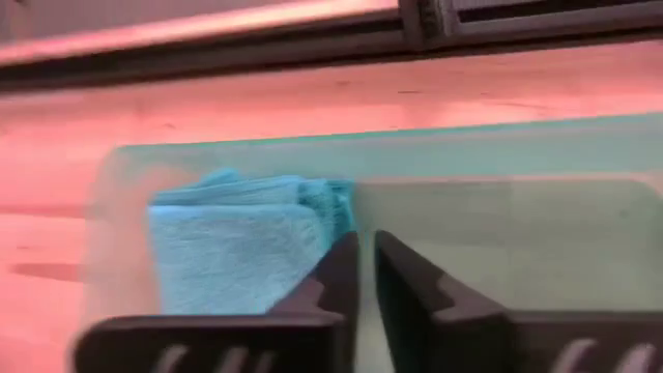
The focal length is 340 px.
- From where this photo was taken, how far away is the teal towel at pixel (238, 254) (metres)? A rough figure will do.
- I'd estimate 0.18 metres.
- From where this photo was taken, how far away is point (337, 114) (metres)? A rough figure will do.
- I'd estimate 0.19 metres.
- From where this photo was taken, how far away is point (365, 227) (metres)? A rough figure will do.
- I'd estimate 0.18 metres.
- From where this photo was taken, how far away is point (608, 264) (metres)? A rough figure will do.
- I'd estimate 0.15 metres.
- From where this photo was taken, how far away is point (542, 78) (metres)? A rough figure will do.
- I'd estimate 0.17 metres.
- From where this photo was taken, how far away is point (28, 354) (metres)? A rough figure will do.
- I'd estimate 0.23 metres.
